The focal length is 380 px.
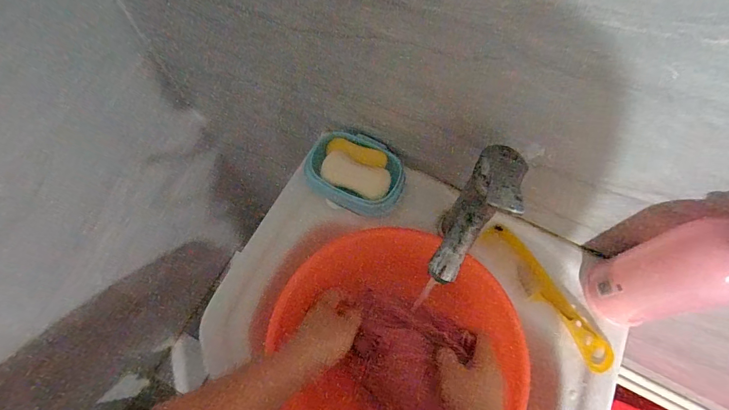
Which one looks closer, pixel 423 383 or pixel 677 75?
pixel 677 75

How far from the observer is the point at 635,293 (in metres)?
0.40

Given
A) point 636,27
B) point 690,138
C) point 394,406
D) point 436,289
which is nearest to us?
point 636,27

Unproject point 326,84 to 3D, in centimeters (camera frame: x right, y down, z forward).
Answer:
(-5.0, -15.8, 50.5)

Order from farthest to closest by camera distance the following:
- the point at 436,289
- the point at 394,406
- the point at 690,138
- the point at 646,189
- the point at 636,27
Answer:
the point at 436,289
the point at 394,406
the point at 646,189
the point at 690,138
the point at 636,27

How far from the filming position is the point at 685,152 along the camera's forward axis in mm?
310

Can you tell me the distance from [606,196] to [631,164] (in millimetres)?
62

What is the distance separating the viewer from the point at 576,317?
46.7cm

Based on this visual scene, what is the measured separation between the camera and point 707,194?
0.34 metres

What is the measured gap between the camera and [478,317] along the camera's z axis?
447 millimetres

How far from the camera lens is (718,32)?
227 millimetres

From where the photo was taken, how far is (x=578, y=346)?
457 millimetres

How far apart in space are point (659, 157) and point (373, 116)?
0.31 meters

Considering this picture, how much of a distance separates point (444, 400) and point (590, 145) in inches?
11.83

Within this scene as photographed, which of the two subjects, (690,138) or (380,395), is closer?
(690,138)

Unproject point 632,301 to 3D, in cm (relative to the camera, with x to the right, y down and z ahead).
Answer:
(28.8, 10.4, 41.3)

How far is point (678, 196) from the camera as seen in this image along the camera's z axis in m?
0.36

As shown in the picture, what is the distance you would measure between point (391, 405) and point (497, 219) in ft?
0.88

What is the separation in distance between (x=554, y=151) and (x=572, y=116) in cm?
5.0

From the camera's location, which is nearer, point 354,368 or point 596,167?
point 596,167

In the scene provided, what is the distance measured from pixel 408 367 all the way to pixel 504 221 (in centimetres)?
22.8

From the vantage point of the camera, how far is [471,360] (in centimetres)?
43.1

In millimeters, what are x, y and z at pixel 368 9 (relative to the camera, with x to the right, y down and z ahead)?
(5, -236, 463)
